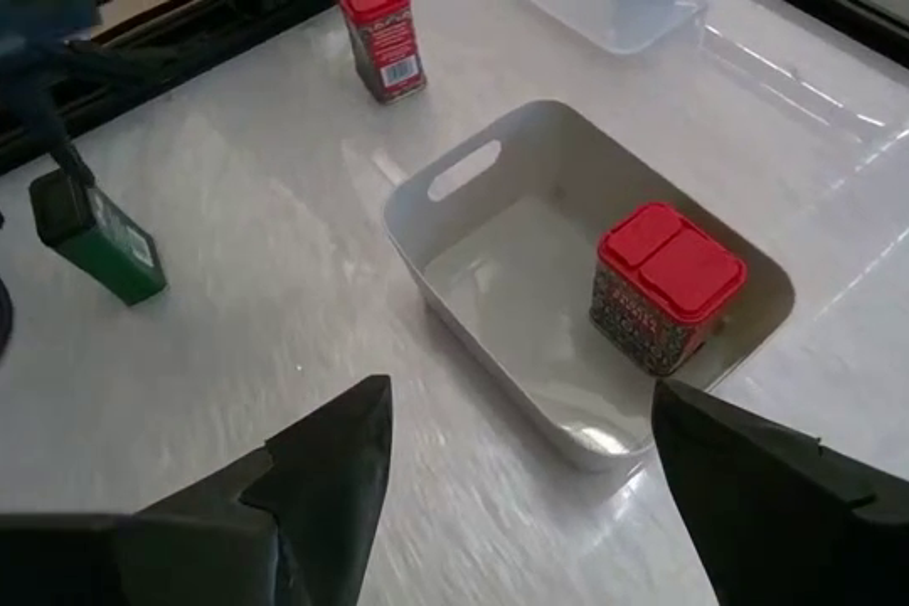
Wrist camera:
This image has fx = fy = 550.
best vertical move in the frame to get away from the red-capped spice tin located at [406, 81]: down
Sliding the red-capped spice tin located at [406, 81] over to the red square-capped spice container located at [667, 271] would move it in the image in this vertical direction: down.
Left/right direction to push the red square-capped spice container located at [667, 271] to the red-capped spice tin located at [406, 81]: left.
the red-capped spice tin located at [406, 81] is the destination; in depth from the camera, the red square-capped spice container located at [667, 271] goes farther
